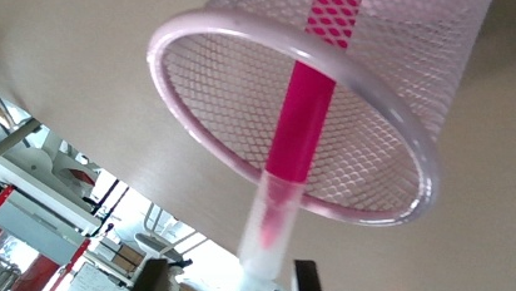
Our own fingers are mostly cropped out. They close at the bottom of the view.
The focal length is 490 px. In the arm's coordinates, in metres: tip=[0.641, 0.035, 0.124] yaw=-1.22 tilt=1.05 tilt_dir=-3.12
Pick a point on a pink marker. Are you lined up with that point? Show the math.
Pink marker: pixel (301, 126)
Where the gripper would land if lowered straight down: (232, 280)
Gap right in the image ≈ 0.002 m
Gap up in the image ≈ 0.048 m
Image right, in the arm's axes = (cos(yaw), sin(yaw)) = (cos(-1.22), sin(-1.22)) = (0.344, -0.939)
Image up, in the arm's axes = (-sin(yaw), cos(yaw)) = (0.939, 0.344)
Move = gap right · image right + gap up · image up = 0.002 · (0.344, -0.939) + 0.048 · (0.939, 0.344) = (0.046, 0.015) m
New position = tip + move = (0.641, 0.035) + (0.046, 0.015) = (0.687, 0.050) m
Distance to move = √(0.046² + 0.015²) = 0.048 m
Lined up (within 0.02 m)? 0.048 ≥ 0.02, so no
